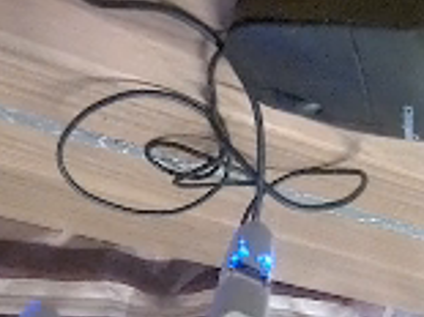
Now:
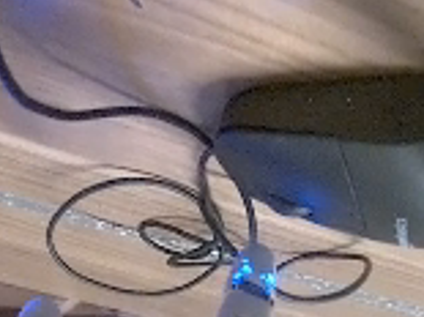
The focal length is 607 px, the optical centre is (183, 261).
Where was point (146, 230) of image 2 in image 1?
[151, 151]
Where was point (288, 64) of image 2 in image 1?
out of view
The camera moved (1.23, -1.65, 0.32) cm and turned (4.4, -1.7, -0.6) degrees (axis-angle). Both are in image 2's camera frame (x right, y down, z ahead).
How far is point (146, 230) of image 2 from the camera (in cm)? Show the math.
Same point in image 1: (151, 151)
Lens distortion: small, but non-square pixels can throw off triangulation
Depth by eye ≈ 32.2 cm
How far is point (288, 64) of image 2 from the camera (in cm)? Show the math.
Same point in image 1: out of view, so can't triangulate
Depth by eye ≈ 16.2 cm
